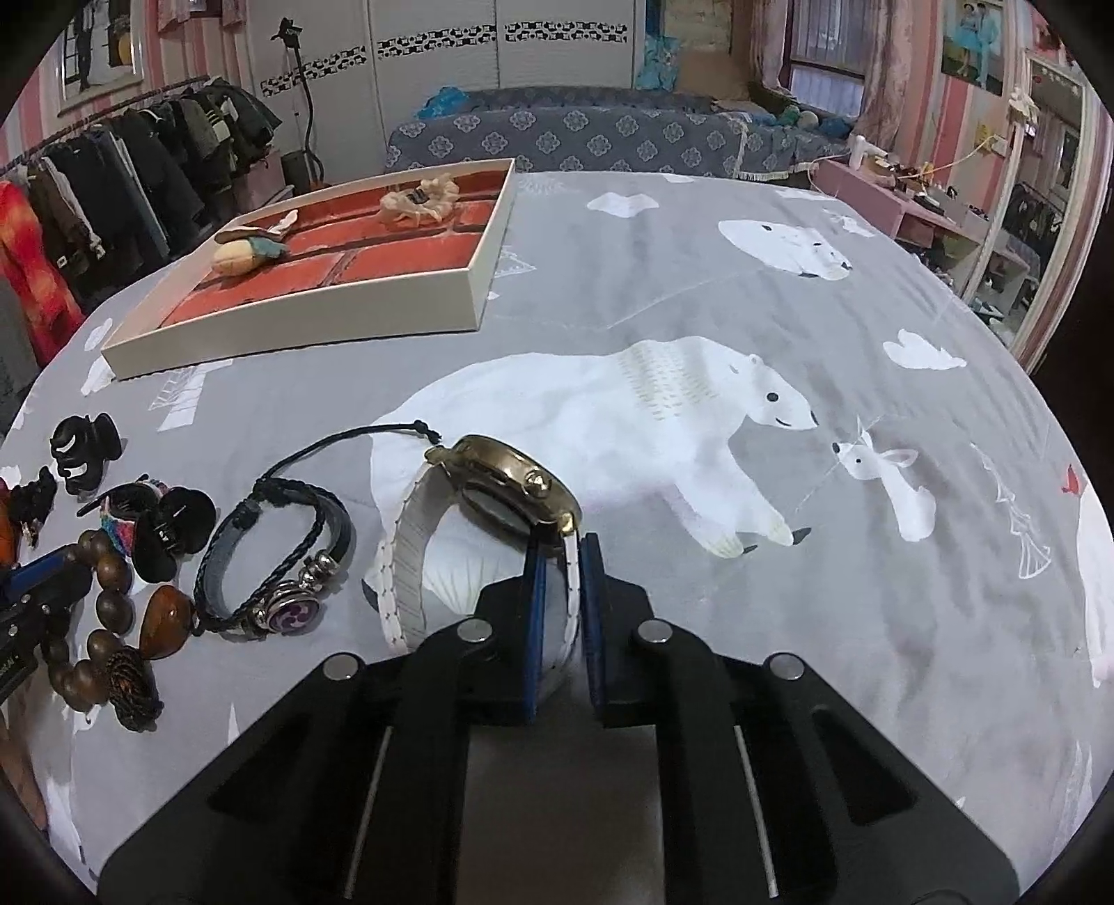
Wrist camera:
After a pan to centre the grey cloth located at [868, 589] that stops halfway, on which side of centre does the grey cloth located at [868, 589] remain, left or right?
right
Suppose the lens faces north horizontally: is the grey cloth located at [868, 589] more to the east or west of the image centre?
east
